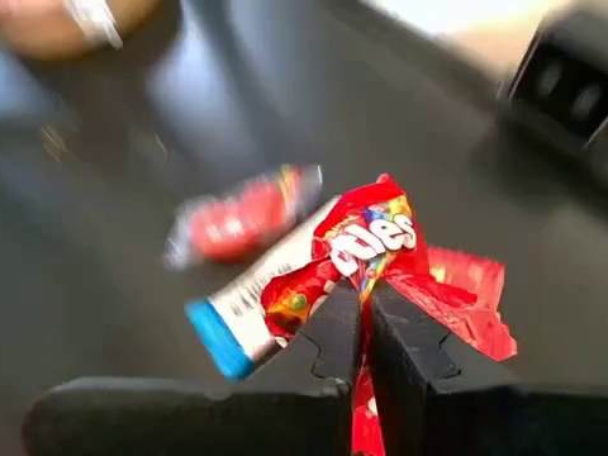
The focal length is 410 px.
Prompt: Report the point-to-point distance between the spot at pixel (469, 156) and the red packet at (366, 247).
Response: 0.118 m

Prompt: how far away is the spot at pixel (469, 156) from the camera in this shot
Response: 0.201 m

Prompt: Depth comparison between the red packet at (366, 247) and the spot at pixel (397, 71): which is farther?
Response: The spot at pixel (397, 71)

